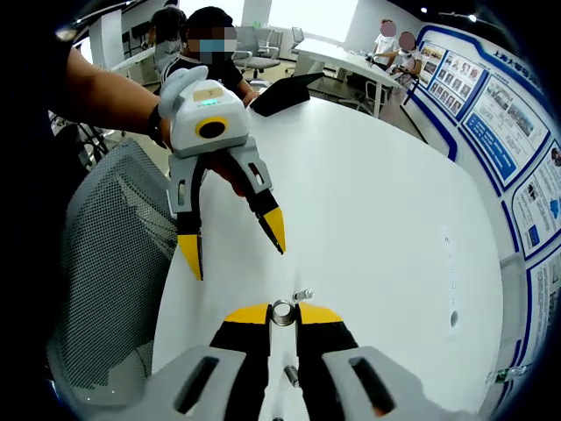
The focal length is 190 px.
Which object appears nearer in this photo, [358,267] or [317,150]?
[358,267]

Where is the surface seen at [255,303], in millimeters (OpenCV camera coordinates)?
(-39, 117, 231)

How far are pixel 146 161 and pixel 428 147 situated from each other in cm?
92.1

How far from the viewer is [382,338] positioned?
0.222 meters

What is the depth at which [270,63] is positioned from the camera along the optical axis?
1632 millimetres

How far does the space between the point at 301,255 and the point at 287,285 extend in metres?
0.051

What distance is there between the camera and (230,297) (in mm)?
229

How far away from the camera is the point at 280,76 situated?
2.409 m

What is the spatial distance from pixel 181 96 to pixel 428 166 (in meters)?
0.712

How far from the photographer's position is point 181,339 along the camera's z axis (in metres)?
0.185

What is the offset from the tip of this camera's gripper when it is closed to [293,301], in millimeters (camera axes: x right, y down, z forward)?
(9, 56, 115)

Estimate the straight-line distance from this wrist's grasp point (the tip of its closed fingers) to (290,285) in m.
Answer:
0.130

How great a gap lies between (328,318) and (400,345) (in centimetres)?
28.1

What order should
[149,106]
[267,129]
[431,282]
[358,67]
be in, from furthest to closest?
[358,67] > [267,129] > [431,282] > [149,106]

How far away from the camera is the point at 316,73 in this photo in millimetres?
413

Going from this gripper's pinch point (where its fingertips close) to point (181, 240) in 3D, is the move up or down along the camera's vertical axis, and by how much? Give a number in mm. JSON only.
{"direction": "up", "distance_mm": 39}

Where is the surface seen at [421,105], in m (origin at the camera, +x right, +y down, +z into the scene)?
(2.401, -1.953, 2.129)

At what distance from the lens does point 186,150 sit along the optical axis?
150 mm

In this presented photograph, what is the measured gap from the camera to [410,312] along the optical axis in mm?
247

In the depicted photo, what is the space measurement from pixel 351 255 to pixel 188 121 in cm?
28.6

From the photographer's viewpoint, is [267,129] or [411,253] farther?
[267,129]

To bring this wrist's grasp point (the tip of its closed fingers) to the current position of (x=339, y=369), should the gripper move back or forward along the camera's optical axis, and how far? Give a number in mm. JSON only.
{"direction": "back", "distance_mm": 82}

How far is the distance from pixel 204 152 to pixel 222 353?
17.1 centimetres

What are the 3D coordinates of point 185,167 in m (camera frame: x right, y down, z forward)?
(-0.098, -0.049, 0.161)

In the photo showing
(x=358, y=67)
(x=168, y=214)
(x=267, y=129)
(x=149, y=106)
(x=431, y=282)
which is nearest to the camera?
(x=149, y=106)

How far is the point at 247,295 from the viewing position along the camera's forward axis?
235 mm

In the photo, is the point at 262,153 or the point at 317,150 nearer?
the point at 262,153
